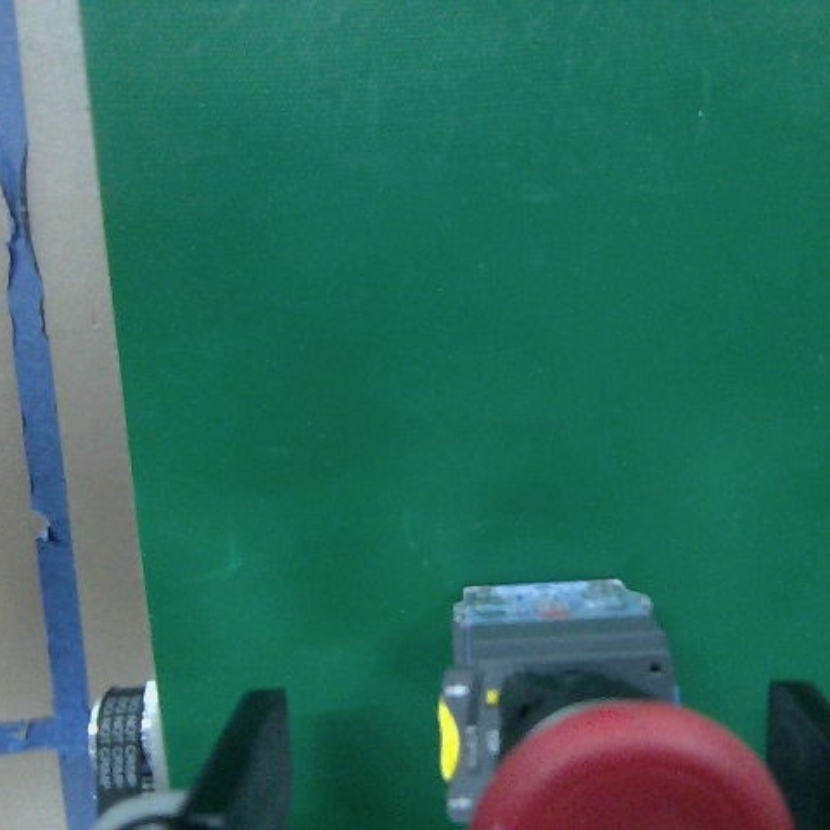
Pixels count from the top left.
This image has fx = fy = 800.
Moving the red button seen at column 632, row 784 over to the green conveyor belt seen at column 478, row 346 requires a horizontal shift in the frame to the left.
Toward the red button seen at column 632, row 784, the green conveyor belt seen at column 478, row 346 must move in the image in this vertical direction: down.
